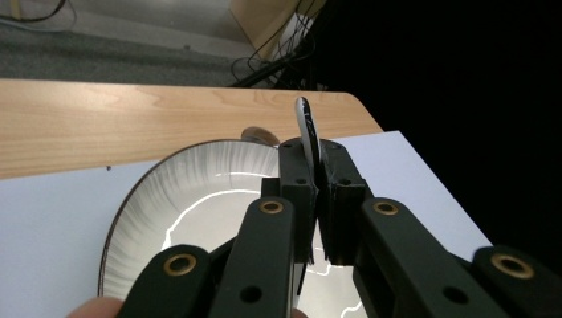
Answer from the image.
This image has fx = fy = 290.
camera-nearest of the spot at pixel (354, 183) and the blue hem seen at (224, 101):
no blue hem visible
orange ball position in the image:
orange ball not visible
farther from camera (the spot at pixel (94, 285) vs the spot at pixel (330, 178)):
the spot at pixel (94, 285)
the spot at pixel (190, 259) or the spot at pixel (129, 176) in front:
the spot at pixel (190, 259)
the white ribbed plate seen at (200, 192)/the spot at pixel (223, 13) farther from lens:
the spot at pixel (223, 13)
